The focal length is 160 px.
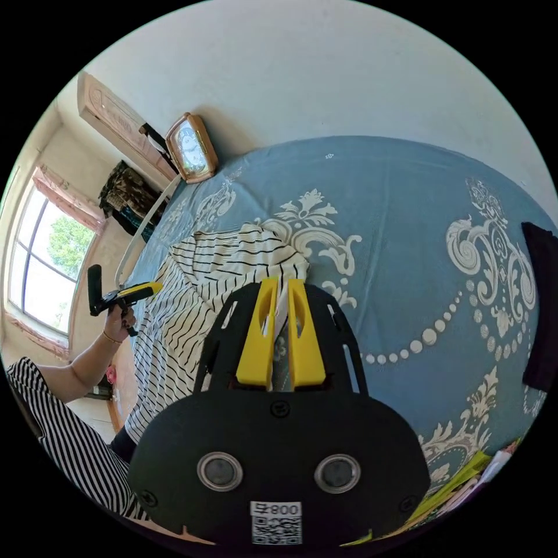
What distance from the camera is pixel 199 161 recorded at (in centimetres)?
65.1

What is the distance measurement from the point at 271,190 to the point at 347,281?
31.5cm

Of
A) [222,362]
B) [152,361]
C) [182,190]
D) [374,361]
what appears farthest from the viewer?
[182,190]

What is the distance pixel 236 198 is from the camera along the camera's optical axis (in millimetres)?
456

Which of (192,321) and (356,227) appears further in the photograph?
(192,321)

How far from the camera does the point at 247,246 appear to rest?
331 mm

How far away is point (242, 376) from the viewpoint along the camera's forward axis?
0.192 ft

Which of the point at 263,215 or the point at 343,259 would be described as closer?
the point at 343,259

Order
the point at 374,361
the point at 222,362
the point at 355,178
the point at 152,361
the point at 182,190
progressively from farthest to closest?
1. the point at 182,190
2. the point at 152,361
3. the point at 355,178
4. the point at 374,361
5. the point at 222,362

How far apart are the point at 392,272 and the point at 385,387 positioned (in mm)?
155

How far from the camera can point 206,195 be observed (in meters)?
0.598

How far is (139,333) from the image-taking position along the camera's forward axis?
43.3cm

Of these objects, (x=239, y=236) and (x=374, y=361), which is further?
(x=239, y=236)

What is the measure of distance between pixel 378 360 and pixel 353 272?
0.128m

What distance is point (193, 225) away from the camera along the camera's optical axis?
1.768 feet

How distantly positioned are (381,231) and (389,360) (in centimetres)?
19.3

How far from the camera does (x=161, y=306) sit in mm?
413

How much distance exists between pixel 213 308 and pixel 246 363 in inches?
11.07

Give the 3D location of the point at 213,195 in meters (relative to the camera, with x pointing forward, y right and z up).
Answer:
(0.563, -0.269, 0.346)

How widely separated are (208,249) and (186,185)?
0.790m

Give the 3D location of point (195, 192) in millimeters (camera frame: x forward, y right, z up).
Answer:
(697, -438, 466)

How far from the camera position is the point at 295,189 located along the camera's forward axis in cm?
34.9

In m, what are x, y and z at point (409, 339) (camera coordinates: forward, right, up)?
(0.159, 0.164, -0.073)
